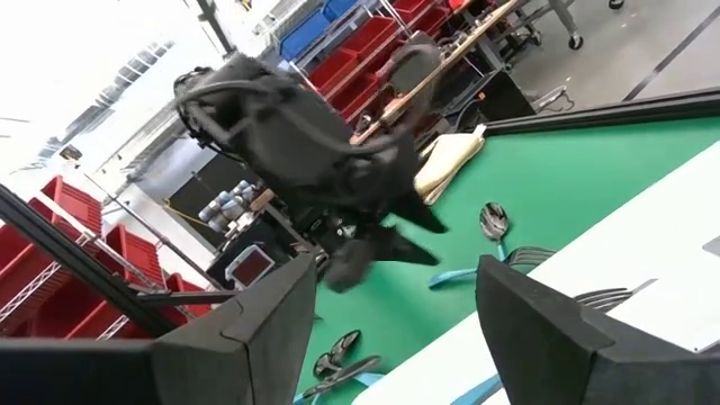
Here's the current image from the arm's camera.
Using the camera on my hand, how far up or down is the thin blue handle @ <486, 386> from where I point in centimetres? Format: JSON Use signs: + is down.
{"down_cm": 16.4}

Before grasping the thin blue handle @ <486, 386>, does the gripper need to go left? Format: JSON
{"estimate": false}

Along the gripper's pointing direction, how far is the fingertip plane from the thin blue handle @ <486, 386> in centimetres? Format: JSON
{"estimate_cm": 10.7}

